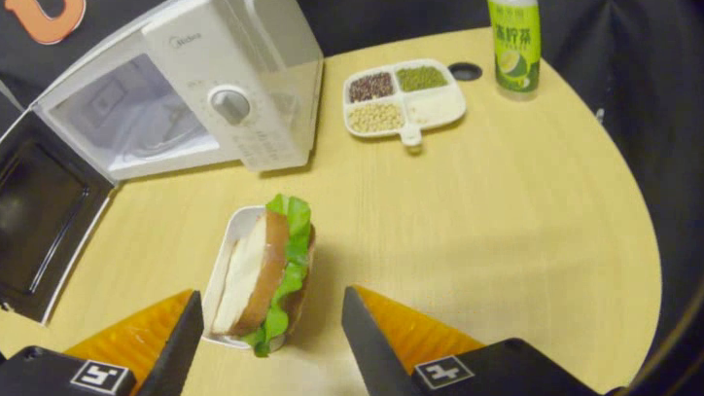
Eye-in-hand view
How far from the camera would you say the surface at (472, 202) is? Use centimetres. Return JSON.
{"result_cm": 28.6}

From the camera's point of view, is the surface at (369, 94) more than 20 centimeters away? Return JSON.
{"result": true}

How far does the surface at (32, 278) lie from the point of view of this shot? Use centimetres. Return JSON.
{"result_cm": 28.5}

